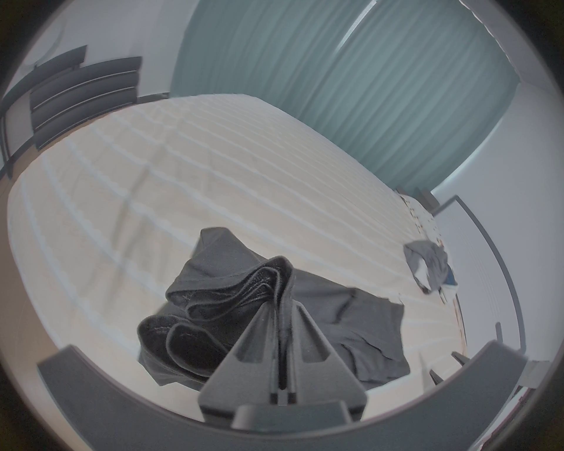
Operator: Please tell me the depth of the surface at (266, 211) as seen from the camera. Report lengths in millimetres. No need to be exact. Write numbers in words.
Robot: Two hundred ninety-eight millimetres.
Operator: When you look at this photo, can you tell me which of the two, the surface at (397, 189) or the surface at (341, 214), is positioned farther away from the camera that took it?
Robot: The surface at (397, 189).
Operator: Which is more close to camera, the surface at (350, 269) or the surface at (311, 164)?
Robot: The surface at (350, 269).
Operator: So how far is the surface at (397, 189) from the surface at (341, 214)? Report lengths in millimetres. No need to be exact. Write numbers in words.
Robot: One thousand five hundred thirty-five millimetres.
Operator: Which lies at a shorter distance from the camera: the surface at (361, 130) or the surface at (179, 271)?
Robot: The surface at (179, 271).
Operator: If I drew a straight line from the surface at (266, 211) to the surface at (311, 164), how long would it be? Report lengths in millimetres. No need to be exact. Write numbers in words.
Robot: Three hundred fifty-two millimetres.
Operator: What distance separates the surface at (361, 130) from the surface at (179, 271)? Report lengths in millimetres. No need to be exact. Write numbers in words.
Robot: One thousand six hundred thirty millimetres.
